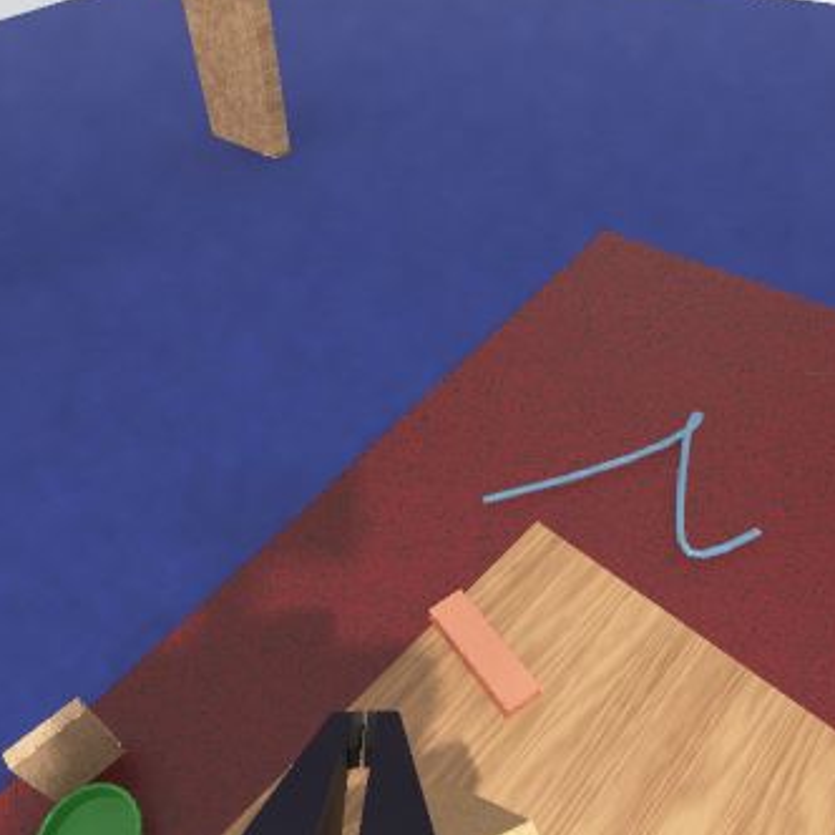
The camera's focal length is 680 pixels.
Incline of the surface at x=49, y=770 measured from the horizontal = 90 degrees
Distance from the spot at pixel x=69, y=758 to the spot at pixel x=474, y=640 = 234mm
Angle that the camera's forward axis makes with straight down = 43 degrees
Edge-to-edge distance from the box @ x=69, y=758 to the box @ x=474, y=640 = 196mm
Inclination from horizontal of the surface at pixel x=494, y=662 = 1 degree
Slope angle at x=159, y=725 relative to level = 0 degrees
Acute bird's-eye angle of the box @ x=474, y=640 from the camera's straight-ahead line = 35 degrees
